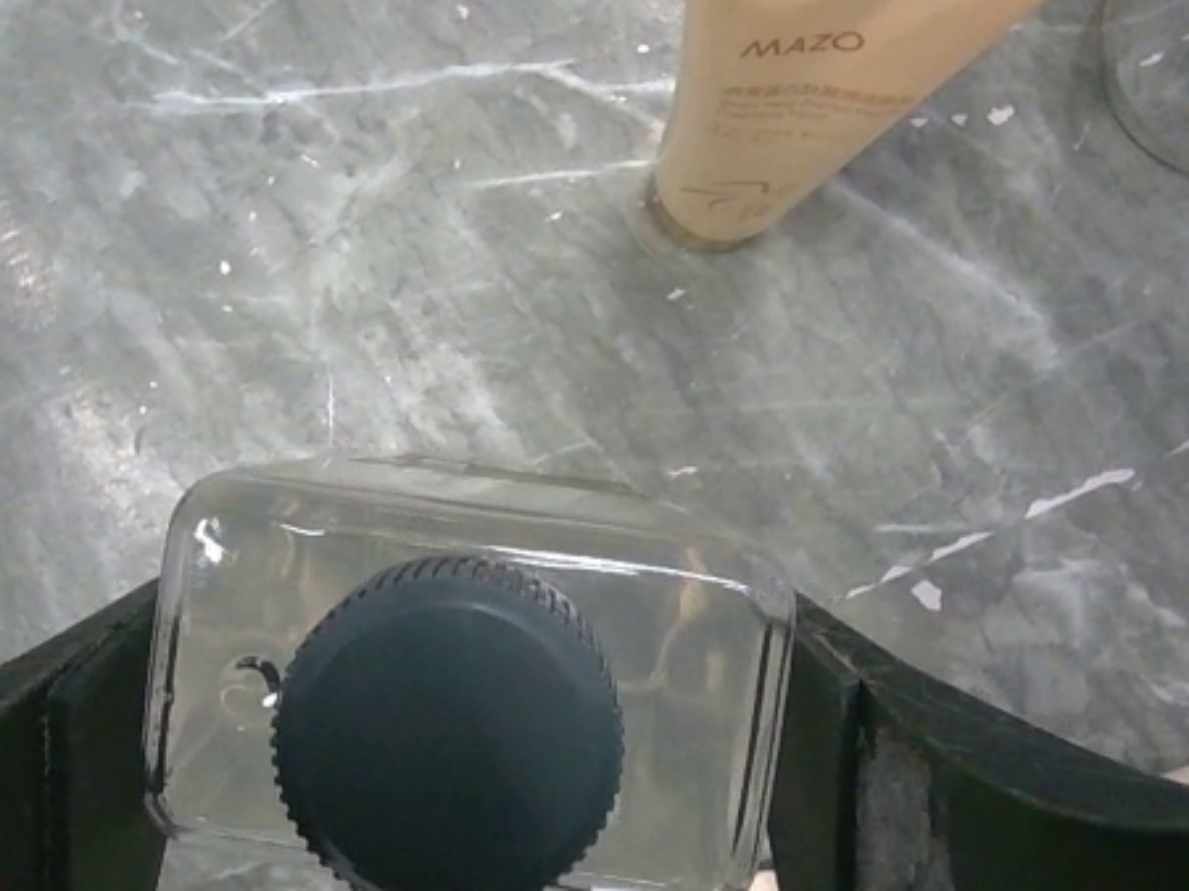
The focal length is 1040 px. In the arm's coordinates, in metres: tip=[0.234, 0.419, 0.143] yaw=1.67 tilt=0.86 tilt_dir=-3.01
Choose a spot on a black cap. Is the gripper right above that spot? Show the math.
Black cap: at (446, 720)
Where the gripper would land: (494, 591)
Gap right in the picture ≈ 0.000 m
Gap up in the picture ≈ -0.002 m
Picture right, in the arm's axes = (cos(yaw), sin(yaw)) = (cos(1.67), sin(1.67)) = (-0.099, 0.995)
Picture up, in the arm's axes = (-sin(yaw), cos(yaw)) = (-0.995, -0.099)
Move = gap right × picture right + gap up × picture up = 0.000 × (-0.099, 0.995) + (-0.002) × (-0.995, -0.099) = (0.002, 0.000) m
Target = tip + move = (0.234, 0.419) + (0.002, 0.000) = (0.236, 0.419) m
Length of the move = √(0.002² + 0.000²) = 0.002 m
Lined up (within 0.02 m)? 0.002 < 0.02, so yes
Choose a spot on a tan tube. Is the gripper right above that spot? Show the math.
Tan tube: at (815, 32)
Where the gripper would land: (494, 591)
Gap right in the picture ≈ 0.048 m
Gap up in the picture ≈ 0.084 m
Picture right, in the arm's axes = (cos(yaw), sin(yaw)) = (cos(1.67), sin(1.67)) = (-0.099, 0.995)
Picture up, in the arm's axes = (-sin(yaw), cos(yaw)) = (-0.995, -0.099)
Move = gap right × picture right + gap up × picture up = 0.048 × (-0.099, 0.995) + 0.084 × (-0.995, -0.099) = (-0.088, 0.039) m
Target = tip + move = (0.234, 0.419) + (-0.088, 0.039) = (0.146, 0.458) m
Length of the move = √((-0.088)² + 0.039²) = 0.096 m
Lined up (within 0.02 m)? 0.096 ≥ 0.02, so no
